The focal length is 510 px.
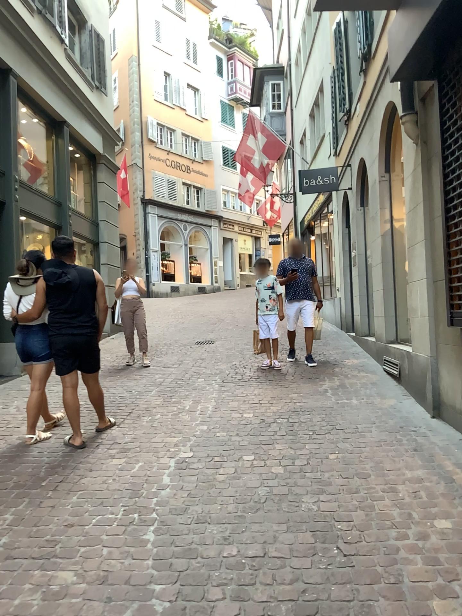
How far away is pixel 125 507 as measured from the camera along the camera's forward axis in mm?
2854

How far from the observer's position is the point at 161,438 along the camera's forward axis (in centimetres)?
403

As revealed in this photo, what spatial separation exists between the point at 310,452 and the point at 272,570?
1392 millimetres

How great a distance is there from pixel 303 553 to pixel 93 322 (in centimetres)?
246

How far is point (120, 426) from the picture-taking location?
4.38 meters

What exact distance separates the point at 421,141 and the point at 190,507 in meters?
3.34

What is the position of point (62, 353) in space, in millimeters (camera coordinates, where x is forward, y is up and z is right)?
(4027, -412, -1315)

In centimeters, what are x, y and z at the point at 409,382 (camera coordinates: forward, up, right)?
(476, -75, 166)

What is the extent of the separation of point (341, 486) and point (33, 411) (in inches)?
102

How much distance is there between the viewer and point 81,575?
7.34ft

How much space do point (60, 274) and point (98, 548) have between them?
2.19 m

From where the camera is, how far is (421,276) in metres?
4.35

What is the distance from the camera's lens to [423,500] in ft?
8.98

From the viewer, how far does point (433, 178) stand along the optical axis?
4133 mm

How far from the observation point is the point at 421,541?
2359 mm

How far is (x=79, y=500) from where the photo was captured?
117 inches

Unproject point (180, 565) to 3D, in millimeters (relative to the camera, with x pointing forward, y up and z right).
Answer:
(2270, -1170, -219)

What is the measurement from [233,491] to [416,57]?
3.26 m
